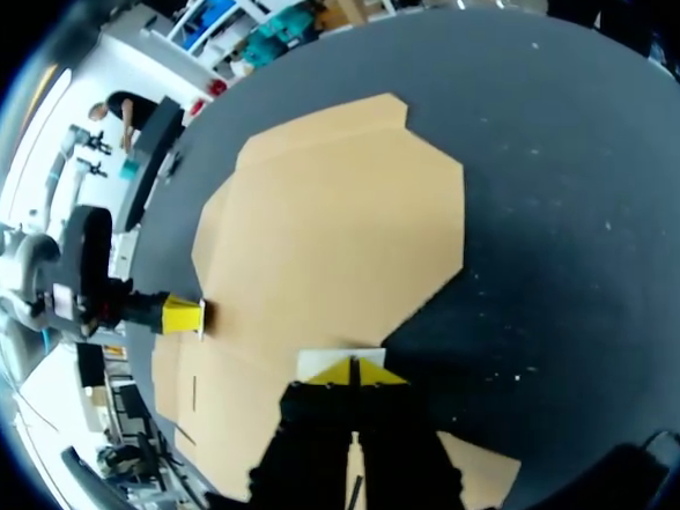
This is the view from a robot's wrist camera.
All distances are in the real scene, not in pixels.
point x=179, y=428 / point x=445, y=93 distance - 454 millimetres.
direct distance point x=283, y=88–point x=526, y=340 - 356 millimetres.
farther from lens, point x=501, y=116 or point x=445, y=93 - Point x=445, y=93.
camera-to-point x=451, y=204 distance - 116 millimetres.
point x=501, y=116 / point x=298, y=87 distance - 230 millimetres.
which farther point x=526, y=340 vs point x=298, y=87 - Point x=298, y=87.
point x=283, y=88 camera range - 261 millimetres.
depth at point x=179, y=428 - 202 millimetres.
